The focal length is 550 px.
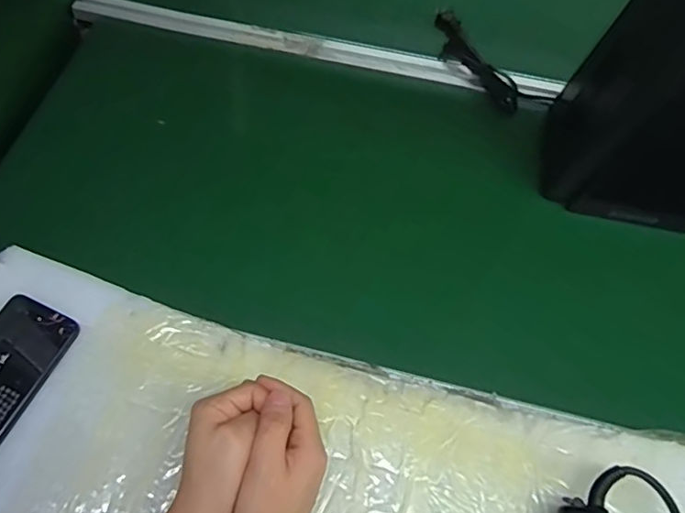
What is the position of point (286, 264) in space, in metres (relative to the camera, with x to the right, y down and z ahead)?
(-0.089, 0.011, 0.843)

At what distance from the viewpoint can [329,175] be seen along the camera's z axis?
0.816 m

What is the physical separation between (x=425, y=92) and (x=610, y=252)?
31.9cm

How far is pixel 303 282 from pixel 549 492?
1.501ft

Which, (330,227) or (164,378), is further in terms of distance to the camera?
(330,227)

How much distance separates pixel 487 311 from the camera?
2.683ft

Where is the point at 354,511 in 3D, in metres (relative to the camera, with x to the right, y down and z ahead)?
(0.008, 0.209, 0.465)

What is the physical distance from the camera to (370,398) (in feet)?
1.663

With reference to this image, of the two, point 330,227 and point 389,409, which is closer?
point 389,409

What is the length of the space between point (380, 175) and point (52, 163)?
1.477 feet

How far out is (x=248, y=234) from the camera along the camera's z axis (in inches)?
32.22

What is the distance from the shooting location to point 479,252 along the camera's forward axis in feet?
2.708

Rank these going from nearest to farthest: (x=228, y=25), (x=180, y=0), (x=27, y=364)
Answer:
(x=27, y=364) < (x=228, y=25) < (x=180, y=0)

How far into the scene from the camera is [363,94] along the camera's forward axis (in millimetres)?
771

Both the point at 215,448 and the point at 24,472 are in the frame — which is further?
the point at 24,472

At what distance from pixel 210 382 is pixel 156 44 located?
46.5 centimetres

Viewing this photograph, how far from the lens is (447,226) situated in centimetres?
83.4

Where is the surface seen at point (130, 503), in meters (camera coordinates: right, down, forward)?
(-0.175, 0.202, 0.443)

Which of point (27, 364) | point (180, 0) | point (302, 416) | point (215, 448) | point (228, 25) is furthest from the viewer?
point (180, 0)

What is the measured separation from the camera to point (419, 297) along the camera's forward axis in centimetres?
84.4

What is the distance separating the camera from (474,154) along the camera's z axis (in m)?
0.796

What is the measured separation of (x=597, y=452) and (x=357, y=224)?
44.8 cm

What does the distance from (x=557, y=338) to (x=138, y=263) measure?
58.2 centimetres
